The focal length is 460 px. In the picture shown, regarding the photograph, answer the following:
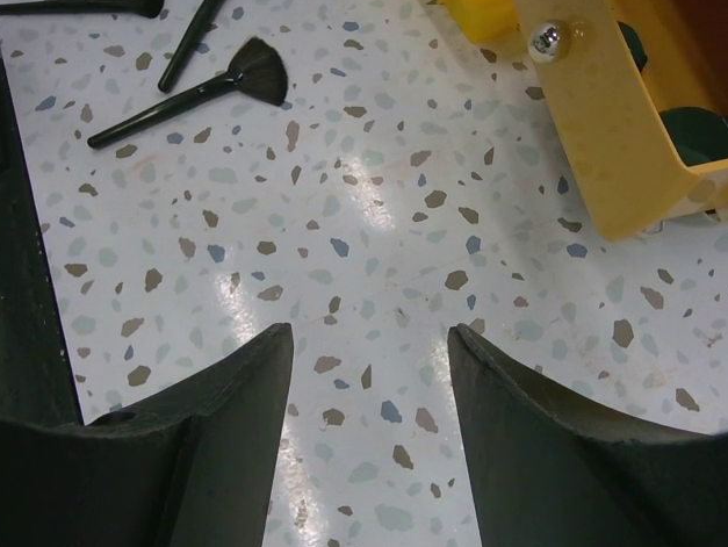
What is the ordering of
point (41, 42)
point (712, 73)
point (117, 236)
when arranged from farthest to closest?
1. point (41, 42)
2. point (117, 236)
3. point (712, 73)

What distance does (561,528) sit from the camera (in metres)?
0.066

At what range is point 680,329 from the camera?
1.098ft

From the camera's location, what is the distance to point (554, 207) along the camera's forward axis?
0.370 metres

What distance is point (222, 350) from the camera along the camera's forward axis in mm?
357

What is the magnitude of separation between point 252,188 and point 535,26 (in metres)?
0.246

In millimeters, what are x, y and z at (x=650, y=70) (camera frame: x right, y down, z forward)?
(182, -129, 285)

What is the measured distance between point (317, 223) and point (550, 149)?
0.208m

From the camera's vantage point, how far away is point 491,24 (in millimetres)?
400

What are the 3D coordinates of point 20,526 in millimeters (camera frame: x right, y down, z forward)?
(-31, 23, 42)

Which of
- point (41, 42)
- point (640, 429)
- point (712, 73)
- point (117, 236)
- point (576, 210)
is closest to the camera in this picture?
point (640, 429)

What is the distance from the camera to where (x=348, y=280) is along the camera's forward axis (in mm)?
366

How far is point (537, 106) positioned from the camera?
398 millimetres

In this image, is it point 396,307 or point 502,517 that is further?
point 396,307

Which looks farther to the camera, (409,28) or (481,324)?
(409,28)

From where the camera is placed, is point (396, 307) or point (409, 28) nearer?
point (396, 307)

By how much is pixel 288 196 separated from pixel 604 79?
0.250 m

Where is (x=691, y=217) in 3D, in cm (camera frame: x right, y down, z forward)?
(26.3, -4.5, 35.9)

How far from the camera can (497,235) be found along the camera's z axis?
367 mm

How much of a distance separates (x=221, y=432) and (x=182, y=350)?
0.301m

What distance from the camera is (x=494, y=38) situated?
0.422m

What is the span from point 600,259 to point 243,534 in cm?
34.1

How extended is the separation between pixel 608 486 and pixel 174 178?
418mm
